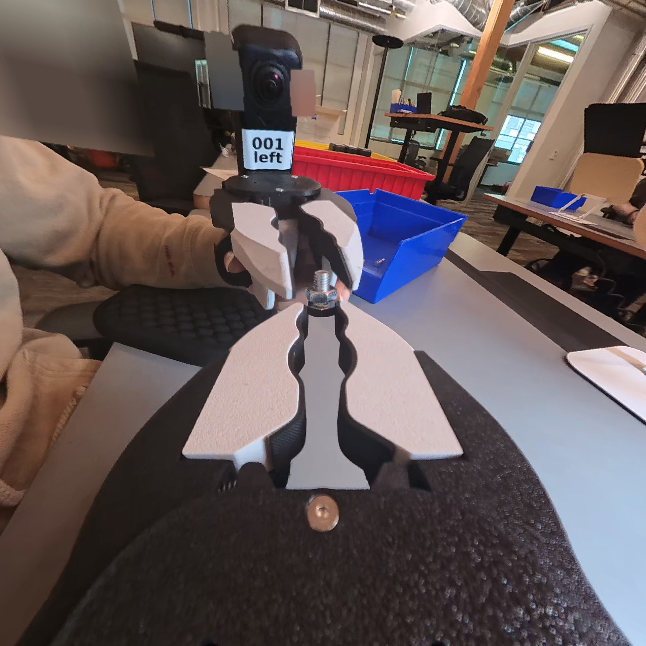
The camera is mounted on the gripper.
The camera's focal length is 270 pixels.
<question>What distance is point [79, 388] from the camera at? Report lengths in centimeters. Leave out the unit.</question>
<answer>23.5</answer>
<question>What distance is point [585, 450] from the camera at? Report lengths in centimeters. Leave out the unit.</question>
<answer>24.9</answer>
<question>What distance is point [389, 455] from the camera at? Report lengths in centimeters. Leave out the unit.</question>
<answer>6.5</answer>
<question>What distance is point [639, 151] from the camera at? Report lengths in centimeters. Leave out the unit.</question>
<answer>135.1</answer>
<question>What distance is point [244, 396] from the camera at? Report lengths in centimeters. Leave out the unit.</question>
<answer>7.8</answer>
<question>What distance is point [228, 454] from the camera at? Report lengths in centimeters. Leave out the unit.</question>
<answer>6.3</answer>
